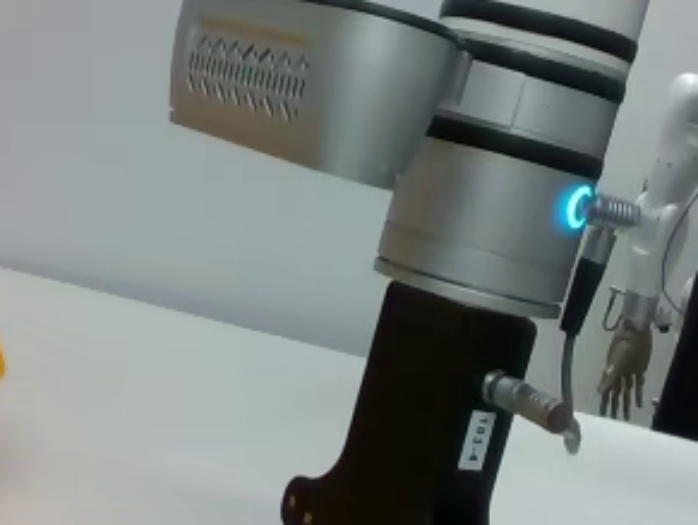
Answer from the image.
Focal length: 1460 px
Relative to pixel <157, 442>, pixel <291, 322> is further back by 214 mm.
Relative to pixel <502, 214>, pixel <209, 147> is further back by 477 mm.
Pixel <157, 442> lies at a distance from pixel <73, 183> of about 254 mm.
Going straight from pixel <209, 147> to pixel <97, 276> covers 107 mm.
